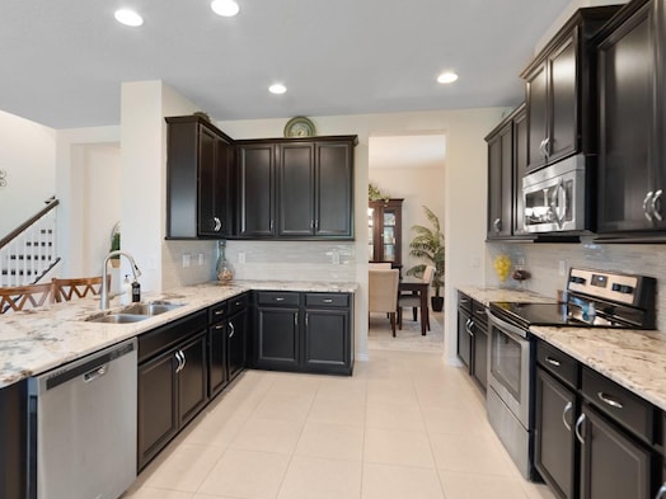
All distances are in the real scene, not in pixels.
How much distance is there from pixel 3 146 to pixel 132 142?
4.27 meters

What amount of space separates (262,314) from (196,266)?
0.92 m

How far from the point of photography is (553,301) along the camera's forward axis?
3073 millimetres

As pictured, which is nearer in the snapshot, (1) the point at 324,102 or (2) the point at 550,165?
(2) the point at 550,165

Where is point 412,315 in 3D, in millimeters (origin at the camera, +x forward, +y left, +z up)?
(7009, -1455, -1232)

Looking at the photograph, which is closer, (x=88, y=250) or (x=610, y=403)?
(x=610, y=403)

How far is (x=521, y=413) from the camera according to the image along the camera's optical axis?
225 centimetres

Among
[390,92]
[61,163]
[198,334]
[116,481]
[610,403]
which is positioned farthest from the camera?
[61,163]

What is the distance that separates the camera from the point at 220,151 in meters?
3.76

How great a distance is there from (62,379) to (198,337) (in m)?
1.27

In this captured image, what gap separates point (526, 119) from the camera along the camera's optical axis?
2.69 meters

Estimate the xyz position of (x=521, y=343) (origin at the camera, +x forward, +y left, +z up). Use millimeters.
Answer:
(2228, -1087, -546)

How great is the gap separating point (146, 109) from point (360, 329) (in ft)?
10.3

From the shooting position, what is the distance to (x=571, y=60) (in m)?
2.08

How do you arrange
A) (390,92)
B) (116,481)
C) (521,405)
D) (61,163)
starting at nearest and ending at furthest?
1. (116,481)
2. (521,405)
3. (390,92)
4. (61,163)

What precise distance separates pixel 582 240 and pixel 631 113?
3.33 feet

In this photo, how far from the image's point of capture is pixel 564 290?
294cm

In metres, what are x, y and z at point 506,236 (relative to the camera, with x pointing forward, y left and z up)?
(3.43, -1.54, 0.12)

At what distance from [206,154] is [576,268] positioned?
126 inches

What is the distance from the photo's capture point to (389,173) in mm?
8350

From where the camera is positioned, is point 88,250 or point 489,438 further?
point 88,250

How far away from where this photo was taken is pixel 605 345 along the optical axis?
1724mm

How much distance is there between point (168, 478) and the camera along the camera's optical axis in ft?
6.69
